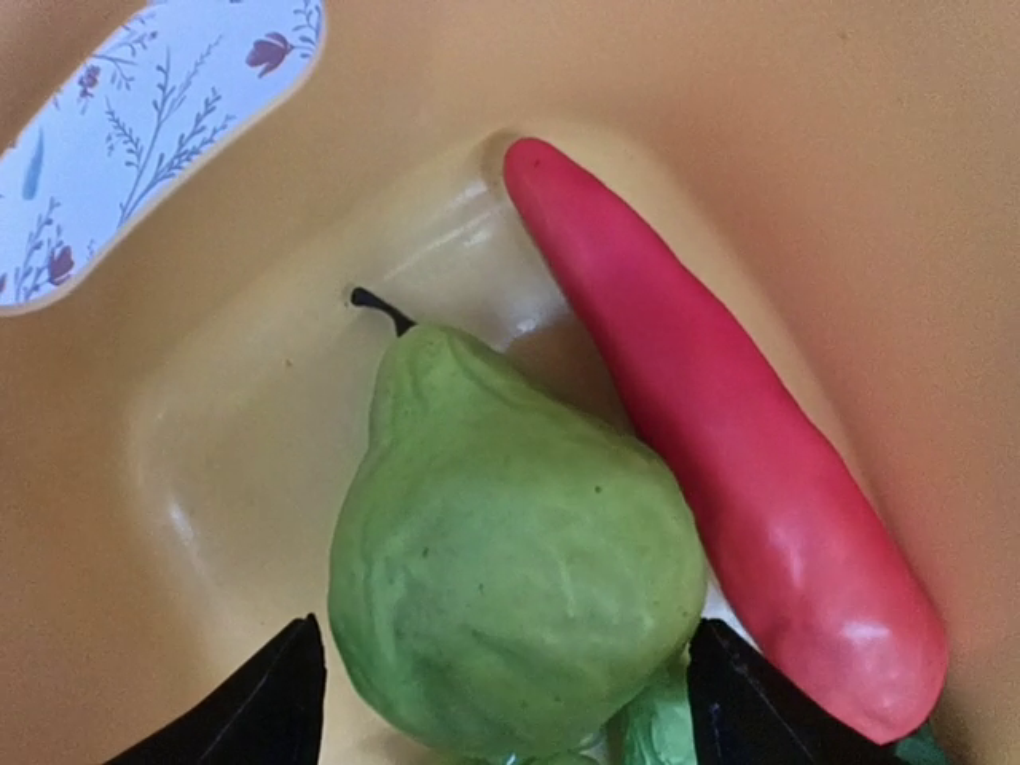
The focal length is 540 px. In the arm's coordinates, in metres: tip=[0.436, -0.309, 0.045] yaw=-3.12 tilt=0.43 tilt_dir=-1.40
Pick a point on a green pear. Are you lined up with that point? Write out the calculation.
Green pear: pixel (510, 590)
Where the gripper would land: (506, 650)
Offset right in the picture ≈ 0.002 m
Offset up in the picture ≈ 0.021 m
Picture right, in the arm's axes = (cos(yaw), sin(yaw)) = (cos(-3.12), sin(-3.12)) = (-1.000, -0.022)
Picture up, in the arm's axes = (-sin(yaw), cos(yaw)) = (0.022, -1.000)
Move = offset right * picture right + offset up * picture up = 0.002 * (-1.000, -0.022) + 0.021 * (0.022, -1.000) = (-0.002, -0.021) m
Target = tip + move = (0.436, -0.309) + (-0.002, -0.021) = (0.434, -0.330) m
Length of the move = sqrt((-0.002)^2 + (-0.021)^2) = 0.021 m
Lined up (within 0.02 m)? 0.021 >= 0.02, so no
